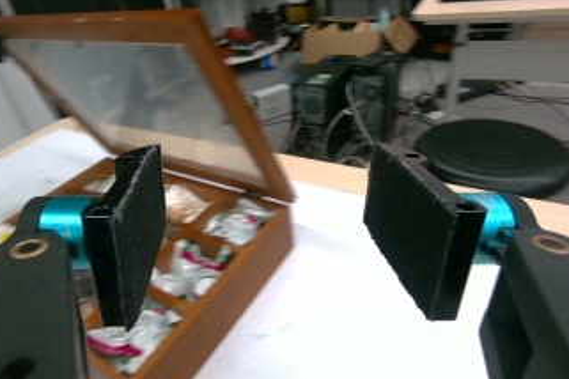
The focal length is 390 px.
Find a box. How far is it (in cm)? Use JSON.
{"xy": [341, 36], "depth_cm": 239.2}
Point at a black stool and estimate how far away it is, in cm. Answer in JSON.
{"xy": [495, 154], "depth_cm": 82.4}
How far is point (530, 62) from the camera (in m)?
1.387
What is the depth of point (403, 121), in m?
1.876
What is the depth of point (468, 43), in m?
1.443
